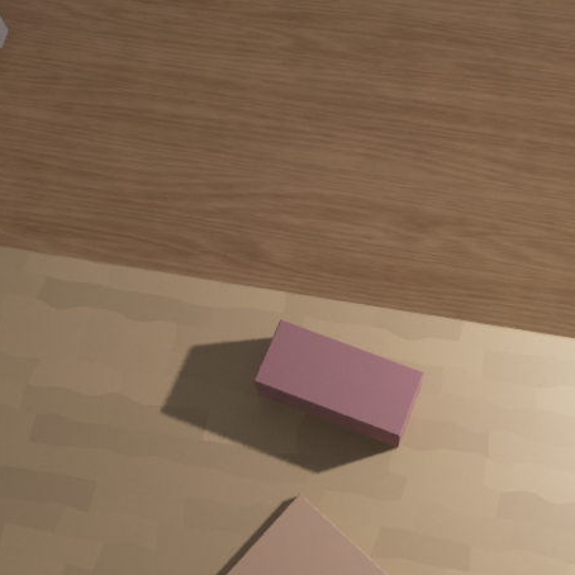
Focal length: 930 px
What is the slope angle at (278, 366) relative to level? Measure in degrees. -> 0°
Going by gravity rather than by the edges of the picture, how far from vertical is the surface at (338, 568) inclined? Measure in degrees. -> 90°
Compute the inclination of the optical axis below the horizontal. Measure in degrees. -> 69°
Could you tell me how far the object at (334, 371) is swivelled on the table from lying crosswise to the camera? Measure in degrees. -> 23°
